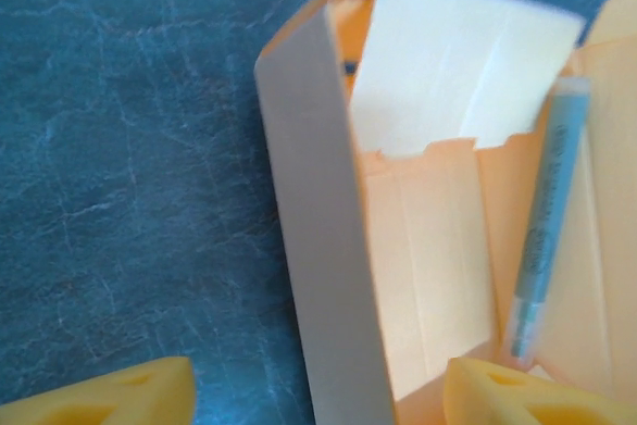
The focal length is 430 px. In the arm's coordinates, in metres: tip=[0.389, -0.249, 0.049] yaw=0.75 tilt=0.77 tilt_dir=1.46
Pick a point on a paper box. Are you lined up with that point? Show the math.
Paper box: pixel (403, 217)
Where the gripper would land if lowered vertically: (248, 344)
Offset right in the picture ≈ 0.057 m
Offset up in the picture ≈ 0.036 m
Picture right, in the arm's axes = (cos(yaw), sin(yaw)) = (cos(0.75), sin(0.75)) = (0.732, 0.682)
Picture up, in the arm's axes = (-sin(yaw), cos(yaw)) = (-0.682, 0.732)
Move = offset right · picture right + offset up · picture up = 0.057 · (0.732, 0.682) + 0.036 · (-0.682, 0.732) = (0.017, 0.065) m
Target = tip + move = (0.389, -0.249) + (0.017, 0.065) = (0.406, -0.184) m
Length of the move = √(0.017² + 0.065²) = 0.067 m
Lined up (within 0.02 m)? 0.067 ≥ 0.02, so no
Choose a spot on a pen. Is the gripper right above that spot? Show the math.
Pen: pixel (563, 128)
Where the gripper would land if lowered vertically: (248, 344)
Offset right in the picture ≈ 0.095 m
Offset up in the picture ≈ 0.064 m
Picture right, in the arm's axes = (cos(yaw), sin(yaw)) = (cos(0.75), sin(0.75)) = (0.732, 0.682)
Picture up, in the arm's axes = (-sin(yaw), cos(yaw)) = (-0.682, 0.732)
Move = offset right · picture right + offset up · picture up = 0.095 · (0.732, 0.682) + 0.064 · (-0.682, 0.732) = (0.026, 0.112) m
Target = tip + move = (0.389, -0.249) + (0.026, 0.112) = (0.415, -0.137) m
Length of the move = √(0.026² + 0.112²) = 0.115 m
Lined up (within 0.02 m)? 0.115 ≥ 0.02, so no
